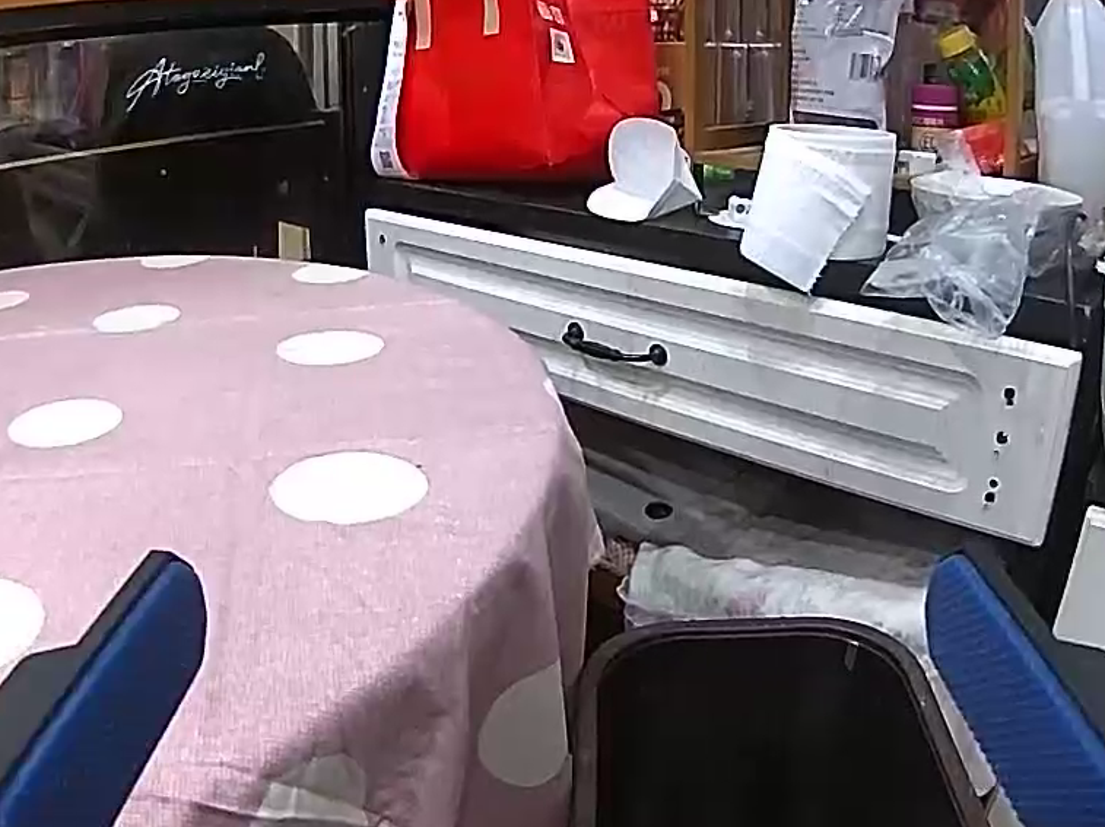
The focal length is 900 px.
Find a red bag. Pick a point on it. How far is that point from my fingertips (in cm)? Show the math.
Where the fingertips would meet: pixel (578, 556), depth ≈ 12.9 cm
Red bag: pixel (513, 76), depth ≈ 88.9 cm
Ahead = object depth − fingertip depth = 88.9 − 12.9 = 76.0 cm
Right of the fingertips ≈ -5.9 cm
Down from the fingertips ≈ -27.2 cm
Total distance = √(ahead² + right² + down²) = √(76.0² + (-5.9)² + (-27.2)²) = 80.9 cm
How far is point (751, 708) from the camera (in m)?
0.560
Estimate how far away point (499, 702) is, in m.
0.335
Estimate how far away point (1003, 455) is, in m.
0.577
